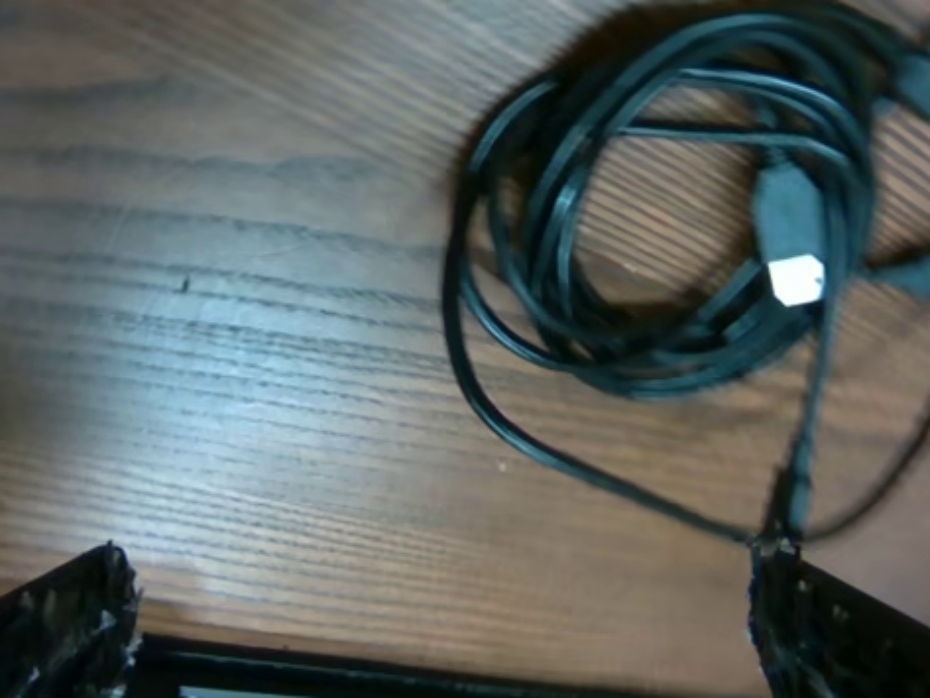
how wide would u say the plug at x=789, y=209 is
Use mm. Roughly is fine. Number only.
17

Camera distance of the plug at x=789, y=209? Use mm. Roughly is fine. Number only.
168

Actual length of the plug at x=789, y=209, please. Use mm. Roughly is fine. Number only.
40

